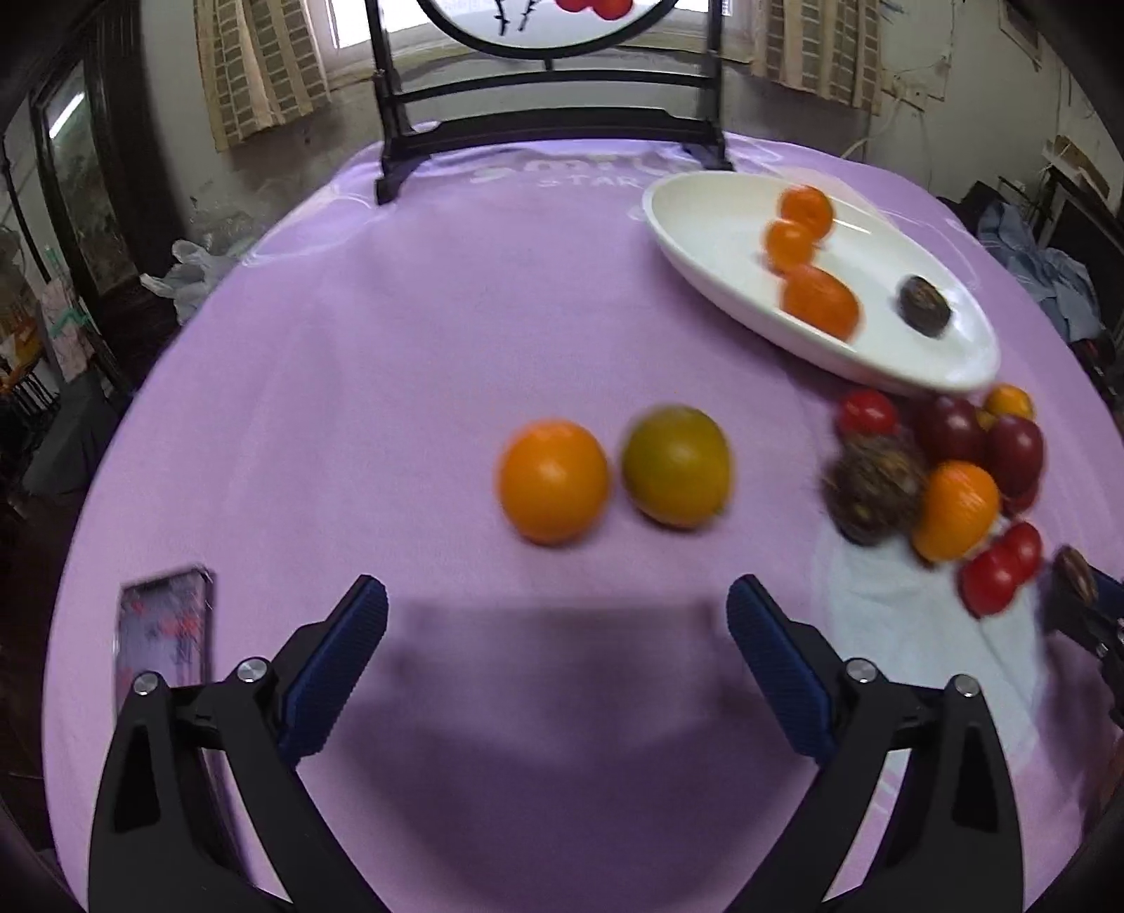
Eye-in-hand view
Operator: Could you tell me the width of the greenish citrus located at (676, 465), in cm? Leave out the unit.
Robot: 3.6
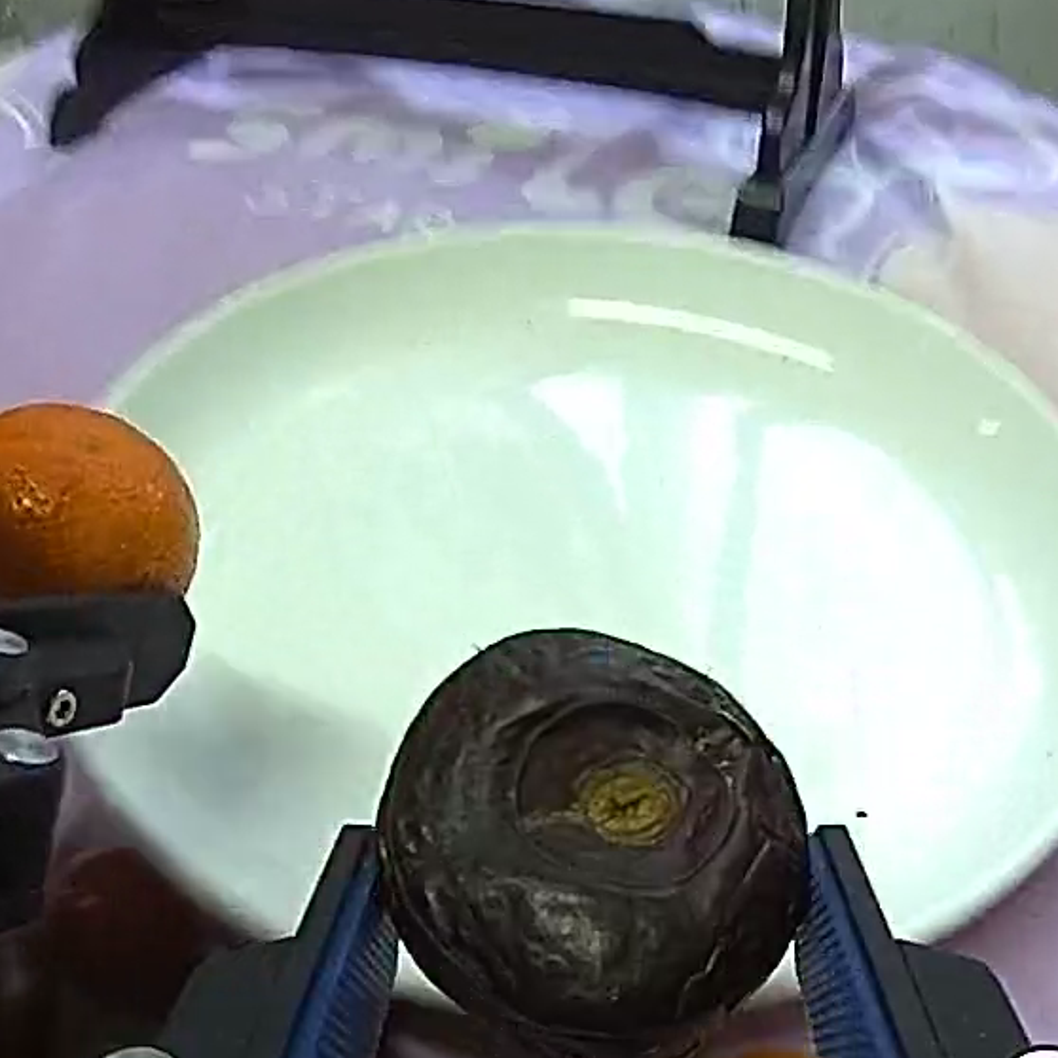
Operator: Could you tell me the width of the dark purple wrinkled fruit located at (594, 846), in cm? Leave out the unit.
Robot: 4.4
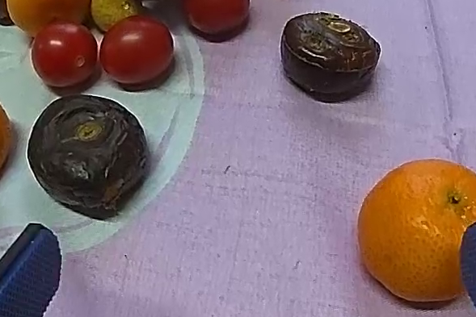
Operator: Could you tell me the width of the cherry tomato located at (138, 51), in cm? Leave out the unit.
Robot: 3.2
